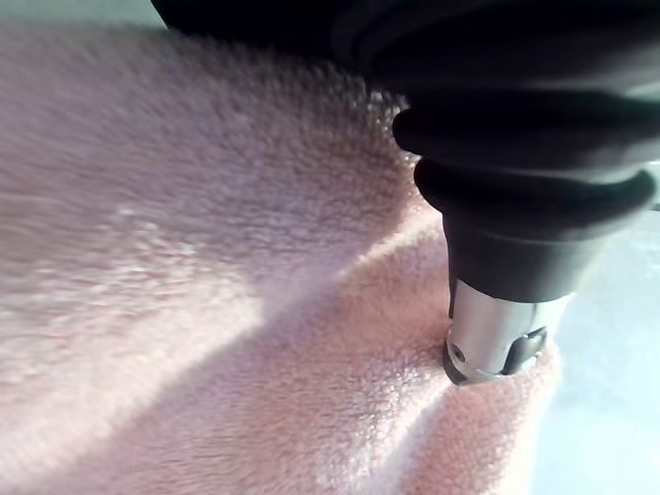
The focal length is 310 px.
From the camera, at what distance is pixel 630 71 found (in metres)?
0.044

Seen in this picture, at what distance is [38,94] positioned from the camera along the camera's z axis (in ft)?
0.278

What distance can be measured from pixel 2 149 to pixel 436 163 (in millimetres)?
116

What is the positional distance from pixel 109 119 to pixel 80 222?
3.1cm

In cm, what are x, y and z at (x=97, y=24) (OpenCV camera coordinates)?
(-6.9, -6.7, 8.9)

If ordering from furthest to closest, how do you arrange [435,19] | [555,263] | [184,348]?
[184,348] > [555,263] > [435,19]

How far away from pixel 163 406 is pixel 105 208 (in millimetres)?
67

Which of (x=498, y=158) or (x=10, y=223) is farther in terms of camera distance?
(x=10, y=223)

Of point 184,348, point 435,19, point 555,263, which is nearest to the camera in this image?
point 435,19

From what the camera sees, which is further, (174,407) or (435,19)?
(174,407)

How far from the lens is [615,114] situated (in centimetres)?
5.1

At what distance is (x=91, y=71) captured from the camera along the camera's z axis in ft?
0.293

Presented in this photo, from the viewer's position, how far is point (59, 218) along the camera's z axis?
8.7 centimetres

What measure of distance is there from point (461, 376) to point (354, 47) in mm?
98

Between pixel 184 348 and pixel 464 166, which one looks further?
pixel 184 348

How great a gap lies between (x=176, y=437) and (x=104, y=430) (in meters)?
0.022

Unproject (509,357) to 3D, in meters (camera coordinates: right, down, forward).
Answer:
(0.055, 0.032, 0.101)

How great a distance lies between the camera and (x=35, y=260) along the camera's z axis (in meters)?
0.085

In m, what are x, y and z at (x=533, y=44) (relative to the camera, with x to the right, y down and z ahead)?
(0.029, -0.031, 0.046)

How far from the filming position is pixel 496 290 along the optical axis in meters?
0.090

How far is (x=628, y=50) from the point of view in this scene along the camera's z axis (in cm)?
4.2

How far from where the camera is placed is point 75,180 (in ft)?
0.292

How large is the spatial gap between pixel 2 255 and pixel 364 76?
0.105 meters
